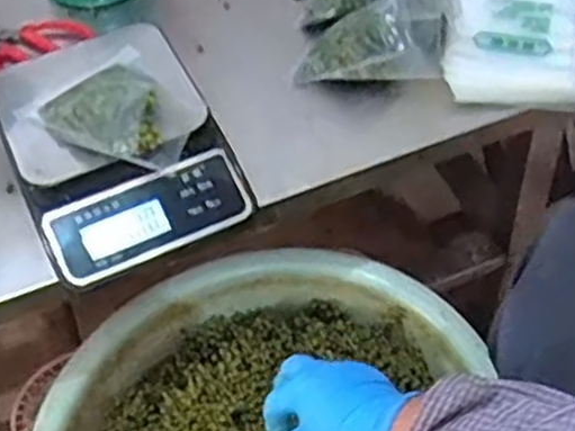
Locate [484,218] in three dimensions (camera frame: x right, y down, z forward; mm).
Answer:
(226, 5, 899)

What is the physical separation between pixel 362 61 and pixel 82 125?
23.0cm

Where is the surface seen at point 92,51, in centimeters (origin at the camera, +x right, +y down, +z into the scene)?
(-15.8, -13.2, 68.7)

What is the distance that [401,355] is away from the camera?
69.1 centimetres

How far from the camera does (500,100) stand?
647 mm

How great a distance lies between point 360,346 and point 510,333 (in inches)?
7.05

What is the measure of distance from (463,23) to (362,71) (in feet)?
0.331

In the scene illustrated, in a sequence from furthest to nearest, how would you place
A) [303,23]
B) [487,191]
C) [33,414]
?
[487,191] → [303,23] → [33,414]

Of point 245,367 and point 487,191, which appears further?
point 487,191

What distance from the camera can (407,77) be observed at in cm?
66.7

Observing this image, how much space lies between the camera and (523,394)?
447 mm

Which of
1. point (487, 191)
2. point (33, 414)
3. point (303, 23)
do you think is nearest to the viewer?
point (33, 414)

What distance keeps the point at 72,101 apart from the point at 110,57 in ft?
0.252

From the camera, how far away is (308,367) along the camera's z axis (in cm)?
55.8

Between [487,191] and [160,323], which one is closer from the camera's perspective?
[160,323]

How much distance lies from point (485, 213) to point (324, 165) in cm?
30.9

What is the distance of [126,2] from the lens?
0.811 m

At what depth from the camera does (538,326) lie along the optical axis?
20.46 inches

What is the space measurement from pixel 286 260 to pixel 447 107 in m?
0.202

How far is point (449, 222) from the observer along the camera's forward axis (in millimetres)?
1153

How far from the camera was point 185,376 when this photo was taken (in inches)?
27.00

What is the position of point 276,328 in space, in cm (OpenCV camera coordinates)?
(-0.9, 10.1, 70.8)
